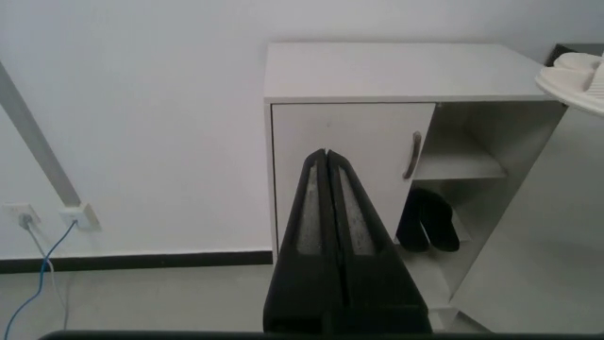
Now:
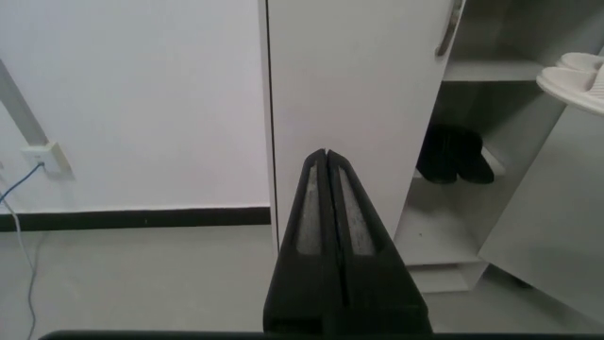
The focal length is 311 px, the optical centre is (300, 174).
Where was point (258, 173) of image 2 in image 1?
[261, 224]
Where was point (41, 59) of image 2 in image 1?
[80, 143]
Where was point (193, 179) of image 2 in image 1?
[205, 230]
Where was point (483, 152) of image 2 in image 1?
[453, 220]
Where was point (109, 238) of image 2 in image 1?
[129, 277]
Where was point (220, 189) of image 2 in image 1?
[228, 237]
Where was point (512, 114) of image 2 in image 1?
[475, 193]
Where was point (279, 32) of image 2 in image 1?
[283, 173]
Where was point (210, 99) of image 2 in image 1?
[222, 171]
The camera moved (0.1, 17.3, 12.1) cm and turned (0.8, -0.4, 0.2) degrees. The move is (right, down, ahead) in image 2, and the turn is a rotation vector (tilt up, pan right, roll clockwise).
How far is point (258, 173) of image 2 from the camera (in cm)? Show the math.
Match in image 1: (261, 224)
Lens distortion: small
Corrected for the turn = (261, 224) rotated by (-0.8, 0.4, -0.2) degrees = (263, 229)
Disparity in y = 229 − 173 = 56 px
Pixels from centre = 229 − 174 = 55 px
Depth = (focal length × move down − pixels from centre × move ahead) ÷ disparity = (311 × 17.3 − 55 × 12.1) ÷ 56 = (5380.3 − 665.5) ÷ 56 = 4714.8 ÷ 56 = 84.2 cm
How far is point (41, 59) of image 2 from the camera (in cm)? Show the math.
Match in image 1: (80, 143)
Lens distortion: small
Corrected for the turn = (80, 143) rotated by (-0.8, 0.4, -0.2) degrees = (83, 148)
Disparity in y = 148 − 59 = 89 px
Pixels from centre = 148 − 174 = -26 px
Depth = (focal length × move down − pixels from centre × move ahead) ÷ disparity = (311 × 17.3 − (-26) × 12.1) ÷ 89 = (5380.3 − (-314.6)) ÷ 89 = 5694.9 ÷ 89 = 64.0 cm
